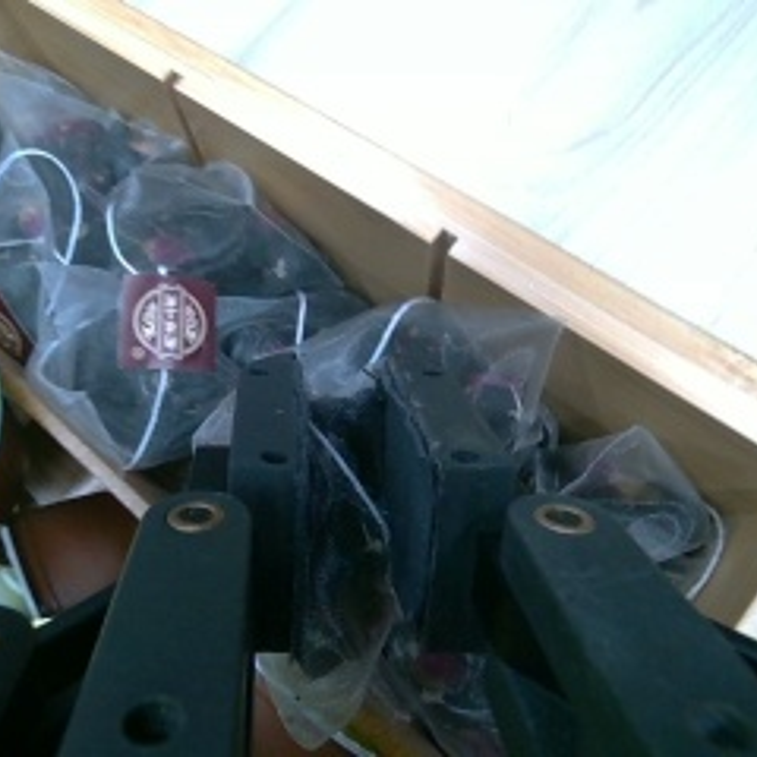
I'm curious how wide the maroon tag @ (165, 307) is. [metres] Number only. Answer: 0.019
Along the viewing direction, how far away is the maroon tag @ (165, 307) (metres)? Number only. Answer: 0.143
